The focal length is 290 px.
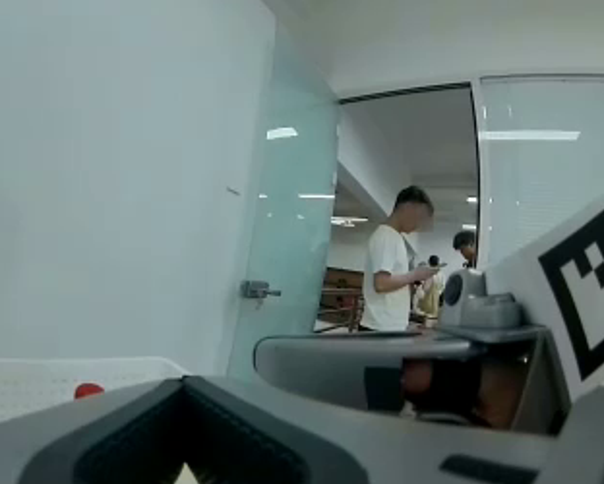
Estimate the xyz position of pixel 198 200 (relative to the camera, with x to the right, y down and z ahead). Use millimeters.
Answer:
(-397, -166, 1096)

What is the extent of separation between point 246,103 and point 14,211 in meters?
1.14

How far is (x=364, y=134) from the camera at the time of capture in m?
2.92

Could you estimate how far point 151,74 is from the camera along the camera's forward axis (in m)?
0.84

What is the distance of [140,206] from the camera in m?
0.85

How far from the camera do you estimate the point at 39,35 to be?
0.47 meters

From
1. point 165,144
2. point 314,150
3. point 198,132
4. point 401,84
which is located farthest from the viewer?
point 401,84

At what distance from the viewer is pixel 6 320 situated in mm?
478

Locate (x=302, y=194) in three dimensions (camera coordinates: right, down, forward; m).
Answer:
(0.011, -0.270, 1.723)

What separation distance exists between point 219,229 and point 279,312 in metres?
0.63

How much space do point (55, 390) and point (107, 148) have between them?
2.385 ft

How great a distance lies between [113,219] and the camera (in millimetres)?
764

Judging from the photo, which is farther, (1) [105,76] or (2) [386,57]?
(2) [386,57]

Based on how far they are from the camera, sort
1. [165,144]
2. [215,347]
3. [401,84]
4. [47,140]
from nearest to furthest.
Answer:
[47,140] → [165,144] → [215,347] → [401,84]

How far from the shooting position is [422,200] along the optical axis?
6.780ft

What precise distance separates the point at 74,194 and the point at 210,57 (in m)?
0.85

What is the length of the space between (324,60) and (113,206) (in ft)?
7.27

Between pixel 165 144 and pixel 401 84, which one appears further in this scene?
pixel 401 84

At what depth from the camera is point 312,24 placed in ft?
7.74

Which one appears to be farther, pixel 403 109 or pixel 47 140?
pixel 403 109

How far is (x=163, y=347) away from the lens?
0.99 m

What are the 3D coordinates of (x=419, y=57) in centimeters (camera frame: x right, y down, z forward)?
(93.9, -129.9, 203.6)

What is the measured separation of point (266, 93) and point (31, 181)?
1.25m
